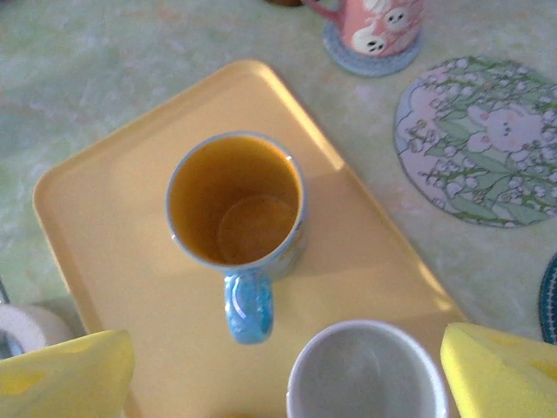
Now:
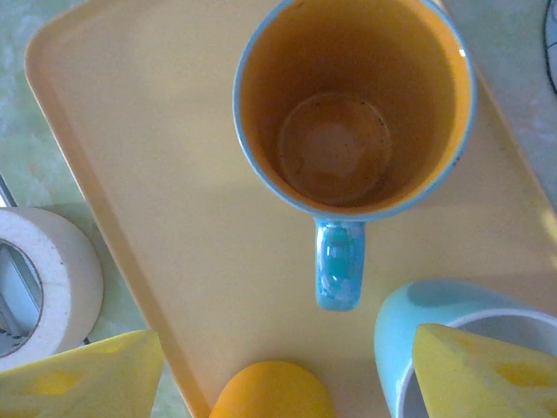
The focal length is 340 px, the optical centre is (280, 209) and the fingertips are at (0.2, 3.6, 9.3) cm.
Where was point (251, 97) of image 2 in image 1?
[180, 206]
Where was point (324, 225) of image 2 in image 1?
[230, 276]
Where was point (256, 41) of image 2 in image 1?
[177, 172]
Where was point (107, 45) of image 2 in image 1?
[94, 178]
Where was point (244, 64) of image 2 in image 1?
[171, 187]
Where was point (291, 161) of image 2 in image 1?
[229, 247]
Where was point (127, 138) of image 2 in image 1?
[104, 242]
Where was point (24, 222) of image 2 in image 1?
[18, 313]
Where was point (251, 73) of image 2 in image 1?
[178, 191]
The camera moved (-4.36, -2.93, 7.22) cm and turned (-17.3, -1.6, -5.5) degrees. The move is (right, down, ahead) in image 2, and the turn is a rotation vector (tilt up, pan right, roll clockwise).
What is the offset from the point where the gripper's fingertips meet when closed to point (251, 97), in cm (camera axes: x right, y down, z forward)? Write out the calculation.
In image 1: (180, 206)
Lens distortion: small
With the camera's turn undone = (180, 206) rotated by (17.3, 1.6, 5.5) degrees = (191, 91)
Shift in x = 191 - 251 = -60 px
Pixels from centre = 191 - 280 = -89 px
Depth = (focal length * move right - pixels from centre * move ahead) / shift = (340 * (-4.36) - (-89) * 7.22) / (-60) = (-1482.4 - (-642.58)) / (-60) = -839.82 / (-60) = 14.0 cm
Right of the camera = (x - centre x) * depth / focal length = (251 - 280) * 14.0 / 340 = -1.2 cm
Down from the camera = (y - centre y) * depth / focal length = (97 - 209) * 14.0 / 340 = -4.6 cm
From the fingertips = (right, down, depth) - fingertips = (-1.2, -4.6, 14.0) - (0.2, 3.6, 9.3) = (-1.4, -8.2, 4.7) cm
Between the fingers? no
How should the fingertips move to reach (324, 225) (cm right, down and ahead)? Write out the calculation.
In image 1: (230, 276)
Lens distortion: small
With the camera's turn undone = (230, 276) rotated by (17.3, 1.6, 5.5) degrees = (239, 168)
Shift in x = 239 - 324 = -85 px
Pixels from centre = 239 - 280 = -41 px
Depth = (focal length * move right - pixels from centre * move ahead) / shift = (340 * (-4.36) - (-41) * 7.22) / (-85) = (-1482.4 - (-296.02)) / (-85) = -1186.38 / (-85) = 14.0 cm
Right of the camera = (x - centre x) * depth / focal length = (324 - 280) * 14.0 / 340 = 1.8 cm
Down from the camera = (y - centre y) * depth / focal length = (225 - 209) * 14.0 / 340 = 0.7 cm
From the fingertips = (right, down, depth) - fingertips = (1.8, 0.7, 14.0) - (0.2, 3.6, 9.3) = (1.6, -2.9, 4.7) cm
Between the fingers? no
